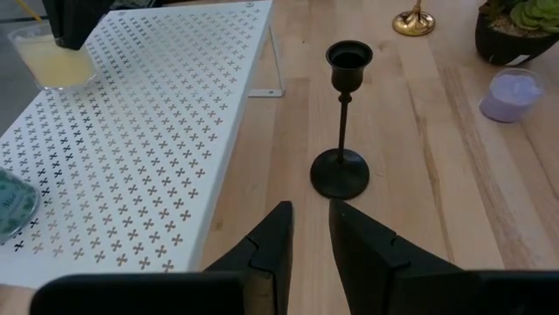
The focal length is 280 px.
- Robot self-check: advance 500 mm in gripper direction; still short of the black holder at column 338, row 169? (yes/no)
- no
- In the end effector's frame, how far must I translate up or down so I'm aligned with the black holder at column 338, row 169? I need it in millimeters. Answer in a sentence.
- You'd move 67 mm down.
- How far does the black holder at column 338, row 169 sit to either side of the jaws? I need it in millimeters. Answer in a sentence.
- It's 55 mm to the right.
